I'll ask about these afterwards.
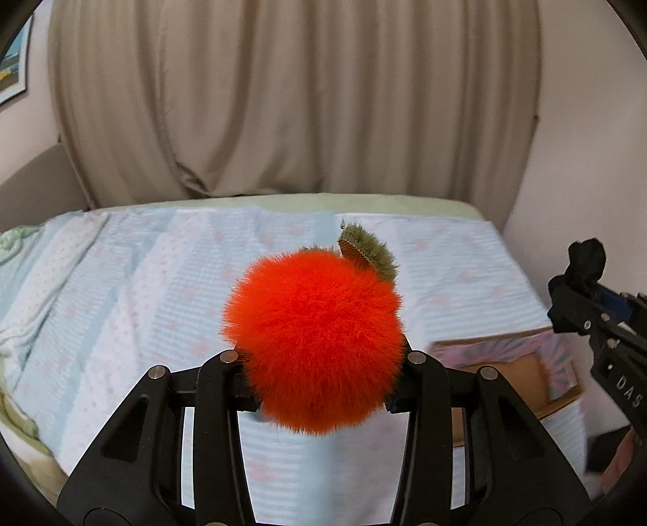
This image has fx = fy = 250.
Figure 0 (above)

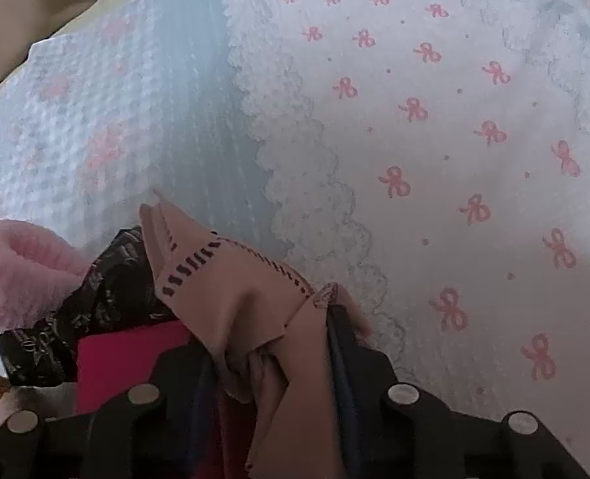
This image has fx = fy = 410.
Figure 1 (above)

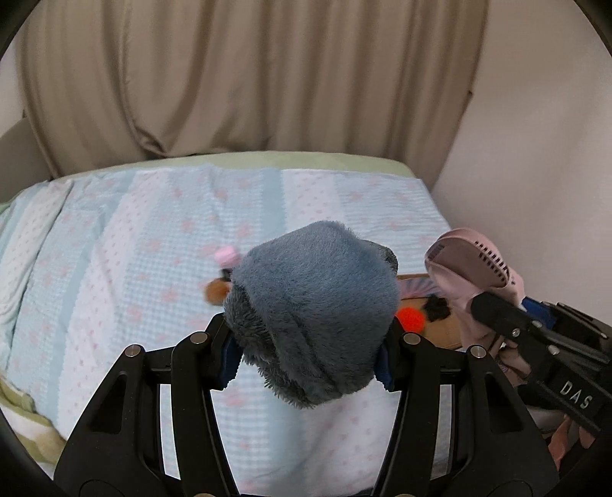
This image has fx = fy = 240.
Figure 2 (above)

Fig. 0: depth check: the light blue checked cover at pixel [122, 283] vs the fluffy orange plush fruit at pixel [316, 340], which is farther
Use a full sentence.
Of the light blue checked cover at pixel [122, 283] and the fluffy orange plush fruit at pixel [316, 340], the one with the larger depth is the light blue checked cover.
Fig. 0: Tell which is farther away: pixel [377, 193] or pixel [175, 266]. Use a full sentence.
Looking at pixel [377, 193] and pixel [175, 266], the one further back is pixel [377, 193].
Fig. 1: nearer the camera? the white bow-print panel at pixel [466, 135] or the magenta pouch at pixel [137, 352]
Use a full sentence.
Weighing the white bow-print panel at pixel [466, 135] against the magenta pouch at pixel [137, 352] for camera distance, the nearer is the magenta pouch.
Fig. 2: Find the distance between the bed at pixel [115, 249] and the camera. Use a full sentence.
The z-distance from the camera to the bed at pixel [115, 249] is 52.8 cm.
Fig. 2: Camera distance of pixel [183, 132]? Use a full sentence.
Relative to the camera, pixel [183, 132] sits at a depth of 71.4 cm.
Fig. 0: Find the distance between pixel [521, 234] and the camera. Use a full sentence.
The estimated depth of pixel [521, 234] from the camera is 76.1 cm.
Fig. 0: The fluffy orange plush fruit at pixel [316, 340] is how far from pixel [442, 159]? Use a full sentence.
The 3D distance between pixel [442, 159] and the fluffy orange plush fruit at pixel [316, 340] comes to 85.3 cm.
